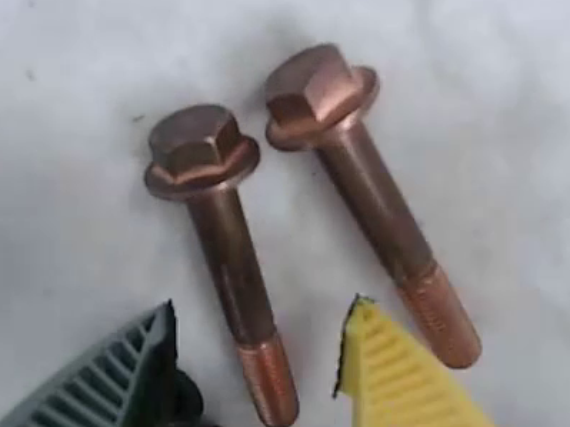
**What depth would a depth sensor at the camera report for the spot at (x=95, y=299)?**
About 5.2 inches from the camera.

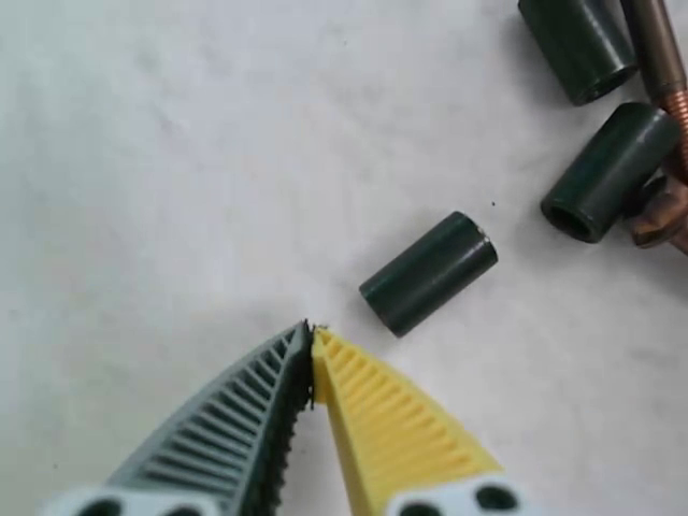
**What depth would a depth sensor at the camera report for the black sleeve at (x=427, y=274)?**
About 5.4 inches from the camera.

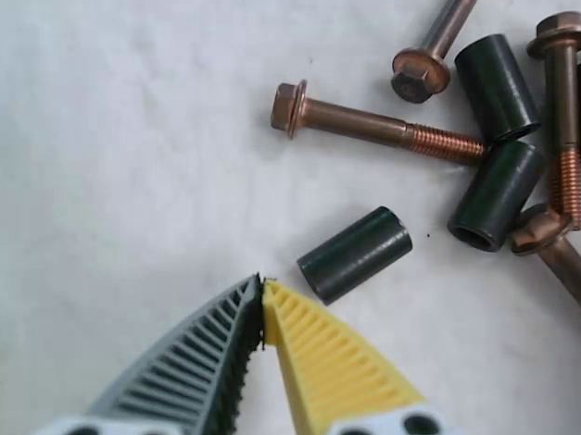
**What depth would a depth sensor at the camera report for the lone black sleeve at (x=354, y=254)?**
About 5.4 inches from the camera.

